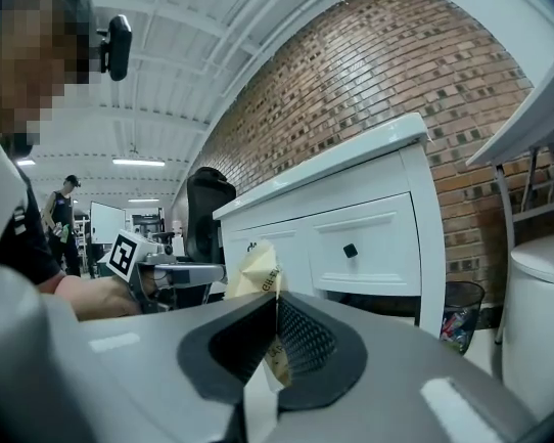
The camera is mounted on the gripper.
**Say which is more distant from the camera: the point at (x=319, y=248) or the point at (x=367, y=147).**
point at (x=319, y=248)

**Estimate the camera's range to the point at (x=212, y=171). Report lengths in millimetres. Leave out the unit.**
1155

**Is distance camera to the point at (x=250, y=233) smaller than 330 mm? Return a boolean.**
False

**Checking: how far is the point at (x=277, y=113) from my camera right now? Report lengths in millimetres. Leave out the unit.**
1129

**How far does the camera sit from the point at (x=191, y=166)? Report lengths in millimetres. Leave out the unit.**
3432

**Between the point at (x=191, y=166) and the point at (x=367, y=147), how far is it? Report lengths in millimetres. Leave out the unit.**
4106

